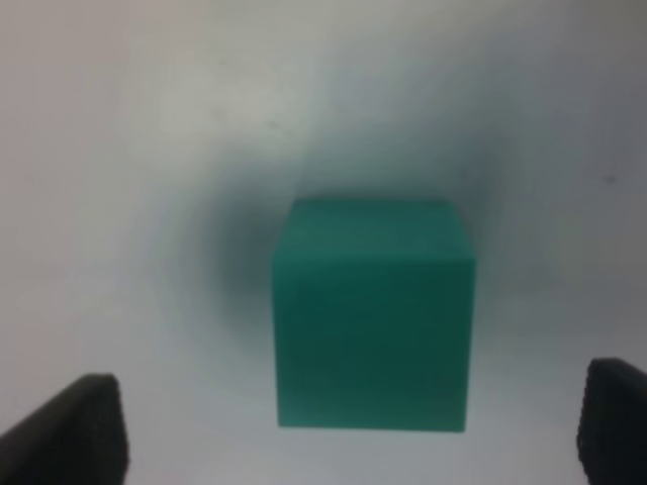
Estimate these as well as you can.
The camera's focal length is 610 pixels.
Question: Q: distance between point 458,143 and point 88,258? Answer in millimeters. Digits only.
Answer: 93

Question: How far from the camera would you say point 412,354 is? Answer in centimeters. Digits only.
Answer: 12.1

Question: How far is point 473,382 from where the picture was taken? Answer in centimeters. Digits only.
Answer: 15.3

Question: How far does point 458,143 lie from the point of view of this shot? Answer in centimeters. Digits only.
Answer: 13.7

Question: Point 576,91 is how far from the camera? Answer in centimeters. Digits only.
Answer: 13.2

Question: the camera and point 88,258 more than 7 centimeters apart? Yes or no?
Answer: Yes

